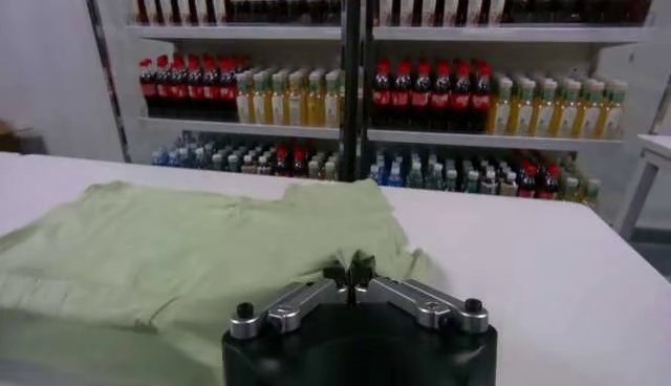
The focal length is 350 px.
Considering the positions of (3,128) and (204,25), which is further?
(3,128)

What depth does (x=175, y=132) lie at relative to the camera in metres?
1.765

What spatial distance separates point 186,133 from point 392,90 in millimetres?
1113

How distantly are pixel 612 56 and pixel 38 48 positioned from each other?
3017 mm

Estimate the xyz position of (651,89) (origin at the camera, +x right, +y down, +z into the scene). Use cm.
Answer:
(98.1, -33.7, 108.4)

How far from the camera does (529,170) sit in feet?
4.233

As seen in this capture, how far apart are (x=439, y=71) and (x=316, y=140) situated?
0.603m

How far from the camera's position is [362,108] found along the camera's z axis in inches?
48.48

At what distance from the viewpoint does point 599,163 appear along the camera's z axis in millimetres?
1355

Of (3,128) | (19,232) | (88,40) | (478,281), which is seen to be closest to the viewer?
(478,281)

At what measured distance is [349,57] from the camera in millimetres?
1163

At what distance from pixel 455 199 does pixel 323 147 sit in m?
1.055

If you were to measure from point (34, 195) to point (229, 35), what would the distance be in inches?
36.52

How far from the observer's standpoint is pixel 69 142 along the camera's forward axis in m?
2.366

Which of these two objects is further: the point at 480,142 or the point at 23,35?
the point at 23,35

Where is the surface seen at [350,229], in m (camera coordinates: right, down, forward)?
(0.016, 0.046, 0.503)

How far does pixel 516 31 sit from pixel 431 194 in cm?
84.1

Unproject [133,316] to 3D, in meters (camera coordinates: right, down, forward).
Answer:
(-0.196, 0.113, 0.328)

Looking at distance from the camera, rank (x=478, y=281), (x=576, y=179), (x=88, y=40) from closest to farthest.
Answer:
(x=478, y=281) → (x=576, y=179) → (x=88, y=40)

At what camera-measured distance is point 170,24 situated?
136.6cm

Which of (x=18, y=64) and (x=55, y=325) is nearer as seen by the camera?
(x=55, y=325)

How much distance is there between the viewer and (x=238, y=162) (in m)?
1.520

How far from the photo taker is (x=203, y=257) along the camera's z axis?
43.9 cm
